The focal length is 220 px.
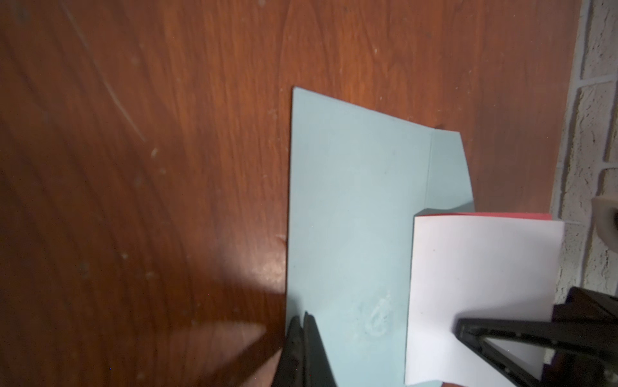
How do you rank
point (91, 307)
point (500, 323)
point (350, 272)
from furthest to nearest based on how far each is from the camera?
1. point (500, 323)
2. point (350, 272)
3. point (91, 307)

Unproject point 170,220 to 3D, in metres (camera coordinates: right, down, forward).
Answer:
(-0.040, 0.005, 0.065)

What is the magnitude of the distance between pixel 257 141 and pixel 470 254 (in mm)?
156

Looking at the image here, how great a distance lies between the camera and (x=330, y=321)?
108 mm

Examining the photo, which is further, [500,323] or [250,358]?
[500,323]

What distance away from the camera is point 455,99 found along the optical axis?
0.16 meters

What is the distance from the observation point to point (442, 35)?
5.46 inches

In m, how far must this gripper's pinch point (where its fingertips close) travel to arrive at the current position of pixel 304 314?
0.006

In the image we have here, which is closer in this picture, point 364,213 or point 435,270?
point 364,213

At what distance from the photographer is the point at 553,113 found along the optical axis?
13.86 inches

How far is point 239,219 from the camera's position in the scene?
0.253 ft

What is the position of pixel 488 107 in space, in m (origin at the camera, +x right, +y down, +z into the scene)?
(0.168, -0.080, 0.197)

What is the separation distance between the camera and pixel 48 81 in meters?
0.05

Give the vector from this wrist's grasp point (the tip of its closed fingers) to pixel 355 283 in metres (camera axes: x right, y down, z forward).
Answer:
(0.029, -0.010, 0.022)

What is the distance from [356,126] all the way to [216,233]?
76mm

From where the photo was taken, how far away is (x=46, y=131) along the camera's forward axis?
1.95 inches

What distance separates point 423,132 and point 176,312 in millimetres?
154

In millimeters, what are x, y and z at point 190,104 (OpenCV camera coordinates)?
(-34, -27, 65)

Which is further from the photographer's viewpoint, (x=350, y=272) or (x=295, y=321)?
(x=350, y=272)

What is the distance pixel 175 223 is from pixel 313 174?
54mm

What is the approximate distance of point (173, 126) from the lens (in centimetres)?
6.3

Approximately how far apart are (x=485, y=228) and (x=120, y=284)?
0.19 m

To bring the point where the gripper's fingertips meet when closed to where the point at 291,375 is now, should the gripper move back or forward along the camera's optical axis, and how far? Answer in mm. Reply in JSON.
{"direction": "back", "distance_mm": 30}

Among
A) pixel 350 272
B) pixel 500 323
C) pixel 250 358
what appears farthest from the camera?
pixel 500 323

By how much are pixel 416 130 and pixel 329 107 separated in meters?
0.07

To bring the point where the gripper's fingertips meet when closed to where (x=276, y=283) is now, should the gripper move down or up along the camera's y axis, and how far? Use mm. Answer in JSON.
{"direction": "up", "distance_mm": 20}

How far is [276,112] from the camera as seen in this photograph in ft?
0.26
